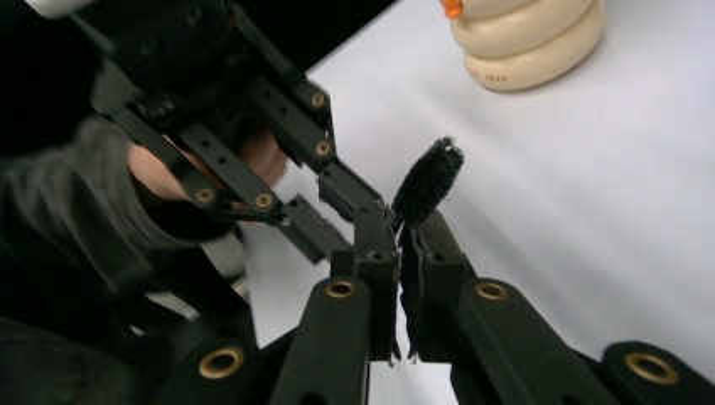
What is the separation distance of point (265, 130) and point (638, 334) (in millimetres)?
195

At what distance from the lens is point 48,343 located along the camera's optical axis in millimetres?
304

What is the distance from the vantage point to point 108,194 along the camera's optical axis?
0.777 ft

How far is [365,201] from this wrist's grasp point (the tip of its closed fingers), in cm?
3.2

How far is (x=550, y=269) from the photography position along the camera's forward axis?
19.5 centimetres

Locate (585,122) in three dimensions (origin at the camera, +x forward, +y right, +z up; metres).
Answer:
(0.236, 0.148, 0.052)

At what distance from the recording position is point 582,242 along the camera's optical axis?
0.19 metres

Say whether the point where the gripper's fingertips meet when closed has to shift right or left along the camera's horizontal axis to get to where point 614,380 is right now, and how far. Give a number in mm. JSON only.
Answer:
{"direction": "right", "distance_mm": 29}

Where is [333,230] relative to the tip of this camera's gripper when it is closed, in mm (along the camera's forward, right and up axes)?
(26, -18, -4)

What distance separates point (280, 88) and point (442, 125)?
0.18m

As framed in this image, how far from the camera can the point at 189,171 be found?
144 mm

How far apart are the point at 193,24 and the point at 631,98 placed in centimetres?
25.2

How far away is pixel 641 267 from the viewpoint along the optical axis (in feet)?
0.57

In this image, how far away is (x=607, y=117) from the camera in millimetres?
229

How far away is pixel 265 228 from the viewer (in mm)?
363

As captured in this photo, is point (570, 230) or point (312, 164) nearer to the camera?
point (312, 164)

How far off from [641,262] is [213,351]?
198mm

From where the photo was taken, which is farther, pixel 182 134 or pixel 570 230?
pixel 570 230

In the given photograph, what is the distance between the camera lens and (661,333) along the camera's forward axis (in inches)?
6.12

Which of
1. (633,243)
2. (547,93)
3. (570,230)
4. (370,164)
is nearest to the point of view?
(633,243)

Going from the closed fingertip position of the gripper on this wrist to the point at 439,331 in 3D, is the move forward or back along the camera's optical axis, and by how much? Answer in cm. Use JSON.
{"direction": "back", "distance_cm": 3.4}

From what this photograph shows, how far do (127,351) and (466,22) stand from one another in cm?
42.6

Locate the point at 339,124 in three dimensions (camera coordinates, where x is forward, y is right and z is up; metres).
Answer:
(0.406, -0.019, 0.086)

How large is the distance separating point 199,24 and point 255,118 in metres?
0.04

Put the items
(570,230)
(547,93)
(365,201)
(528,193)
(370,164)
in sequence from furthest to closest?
(370,164) → (547,93) → (528,193) → (570,230) → (365,201)

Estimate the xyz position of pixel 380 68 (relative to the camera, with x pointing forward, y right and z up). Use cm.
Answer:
(42.9, 2.7, 15.7)

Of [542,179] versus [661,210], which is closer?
[661,210]
